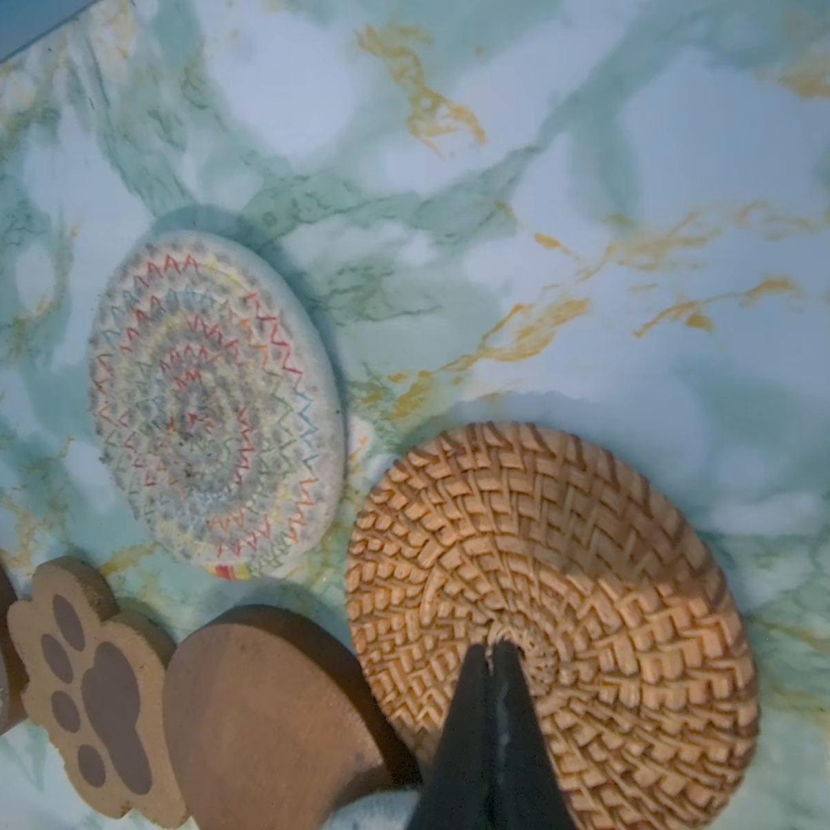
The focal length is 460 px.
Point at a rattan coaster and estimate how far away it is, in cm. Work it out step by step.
Pixel: (519, 540)
Edges: (352, 539), (757, 704)
Span in pixels = sqrt((757 - 352)**2 + (704 - 539)**2) = 437 px
Physical span ~ 10.1 cm
Distance = focal length * physical span / span in pixels = 460 * 10.1 / 437 = 10.6 cm
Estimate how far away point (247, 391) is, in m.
0.138
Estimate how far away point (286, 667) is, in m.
0.142
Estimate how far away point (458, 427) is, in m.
0.118
